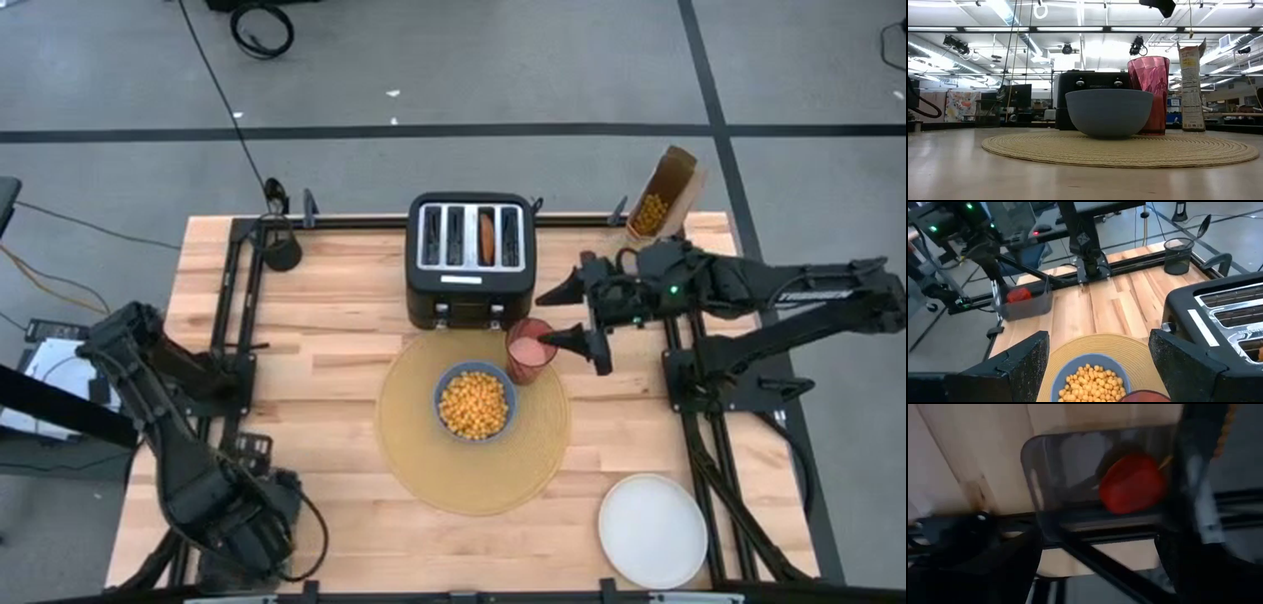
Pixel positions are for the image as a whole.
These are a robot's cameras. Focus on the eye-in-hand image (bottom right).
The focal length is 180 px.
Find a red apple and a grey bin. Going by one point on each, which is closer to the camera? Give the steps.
Red apple: at (1133, 482), depth ≈ 21.6 cm
Grey bin: at (1069, 465), depth ≈ 26.5 cm
Compare the depths: 21.6 < 26.5
Answer: red apple
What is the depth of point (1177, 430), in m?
0.246
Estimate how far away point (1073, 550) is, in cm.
22.7
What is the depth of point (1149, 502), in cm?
23.1
